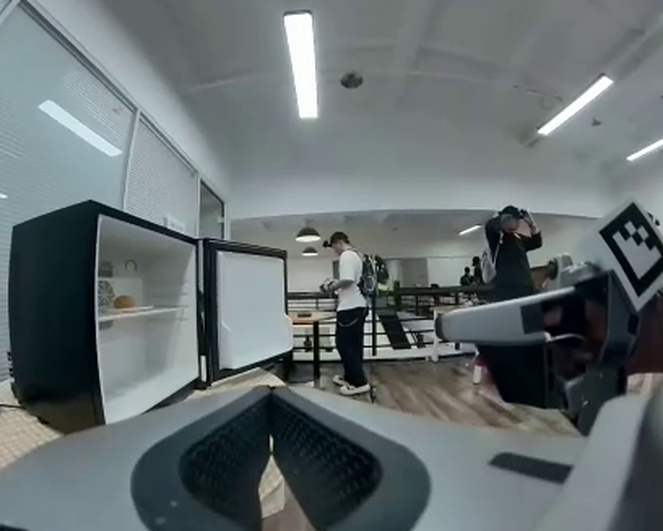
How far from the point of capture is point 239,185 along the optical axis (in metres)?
3.289

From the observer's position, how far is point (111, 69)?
34.86 inches

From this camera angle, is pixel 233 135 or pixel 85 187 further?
pixel 233 135

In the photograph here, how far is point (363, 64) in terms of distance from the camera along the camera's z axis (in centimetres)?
254.9

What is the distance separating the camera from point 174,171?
1.795m

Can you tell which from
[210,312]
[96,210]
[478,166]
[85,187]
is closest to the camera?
[96,210]

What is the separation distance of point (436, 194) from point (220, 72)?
3251 mm

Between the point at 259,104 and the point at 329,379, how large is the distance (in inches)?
135.94

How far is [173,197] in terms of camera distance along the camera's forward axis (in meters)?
1.771

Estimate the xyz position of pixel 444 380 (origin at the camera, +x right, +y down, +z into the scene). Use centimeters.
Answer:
(129.2, 123.9, 260.6)

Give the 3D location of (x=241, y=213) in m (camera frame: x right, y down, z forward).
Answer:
(-1.249, -0.754, 3.278)

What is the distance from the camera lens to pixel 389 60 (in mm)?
2534

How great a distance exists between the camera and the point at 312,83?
6.326 feet

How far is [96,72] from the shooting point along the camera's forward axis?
0.774 m

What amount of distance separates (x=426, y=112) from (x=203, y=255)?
4.147 m

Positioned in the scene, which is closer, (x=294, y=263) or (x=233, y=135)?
(x=233, y=135)

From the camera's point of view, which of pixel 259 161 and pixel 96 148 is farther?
pixel 259 161

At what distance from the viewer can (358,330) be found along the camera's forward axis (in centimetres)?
245.4

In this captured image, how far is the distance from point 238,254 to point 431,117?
4.148m

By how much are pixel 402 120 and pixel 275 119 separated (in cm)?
192.9

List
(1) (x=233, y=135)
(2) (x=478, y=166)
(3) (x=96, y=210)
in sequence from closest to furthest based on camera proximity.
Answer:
(3) (x=96, y=210) < (1) (x=233, y=135) < (2) (x=478, y=166)

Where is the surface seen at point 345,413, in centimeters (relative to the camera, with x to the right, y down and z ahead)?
(0.7, 5.3, 8.3)

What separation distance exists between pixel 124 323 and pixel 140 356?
0.437 ft
